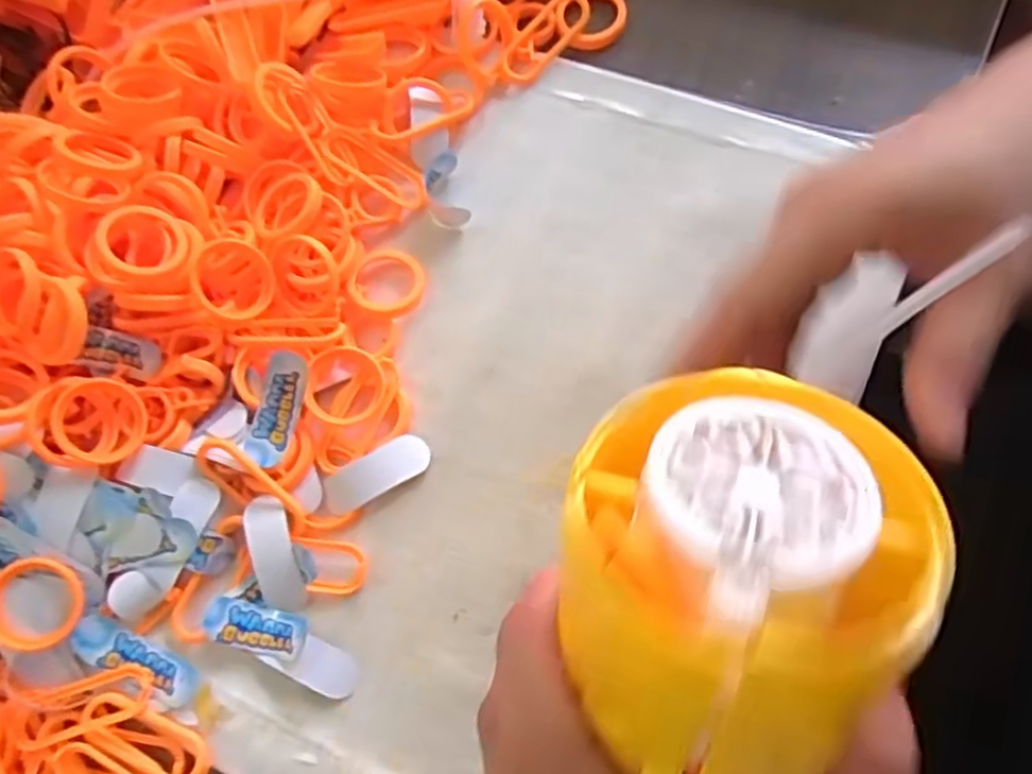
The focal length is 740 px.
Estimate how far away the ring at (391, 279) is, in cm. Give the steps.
Opposite edges: (347, 284), (425, 284)
Physical size ≈ 3.4 cm
Size in the image = 425 − 347 = 78 px
Distance from the camera = focal length × physical size / size in the image = 740 × 3.4 / 78 = 32.3 cm
